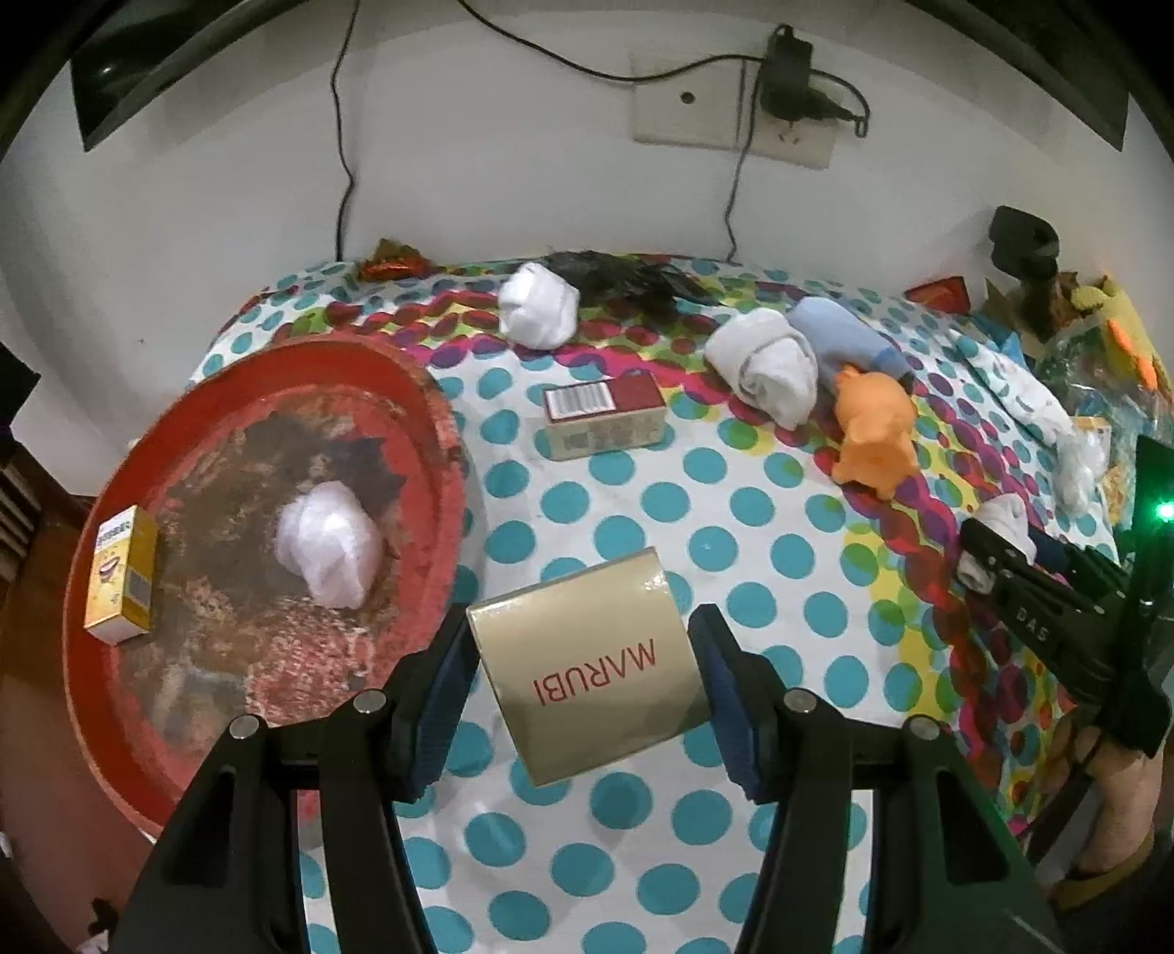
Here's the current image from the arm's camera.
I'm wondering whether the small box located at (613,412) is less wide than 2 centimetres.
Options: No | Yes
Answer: No
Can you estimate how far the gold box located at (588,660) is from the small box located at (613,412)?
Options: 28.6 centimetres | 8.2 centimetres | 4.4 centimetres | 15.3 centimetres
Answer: 15.3 centimetres
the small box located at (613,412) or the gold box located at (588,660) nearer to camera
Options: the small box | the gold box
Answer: the gold box
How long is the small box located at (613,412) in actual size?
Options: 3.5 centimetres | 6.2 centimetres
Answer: 6.2 centimetres
